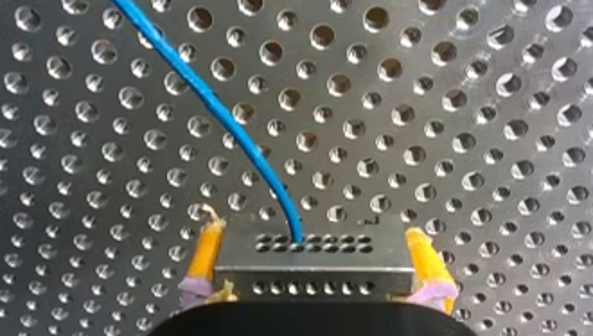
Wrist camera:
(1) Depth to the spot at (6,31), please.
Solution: Measured from the camera, the spot at (6,31) is 19.5 cm away.
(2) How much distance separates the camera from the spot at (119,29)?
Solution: In this image, the depth of the spot at (119,29) is roughly 19.7 cm.
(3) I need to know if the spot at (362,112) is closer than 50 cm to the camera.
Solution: yes
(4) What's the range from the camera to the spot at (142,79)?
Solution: In camera coordinates, the spot at (142,79) has a depth of 20.8 cm.
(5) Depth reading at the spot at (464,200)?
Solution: The spot at (464,200) is at a depth of 23.2 cm.
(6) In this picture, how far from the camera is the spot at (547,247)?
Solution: Relative to the camera, the spot at (547,247) sits at a depth of 24.4 cm.
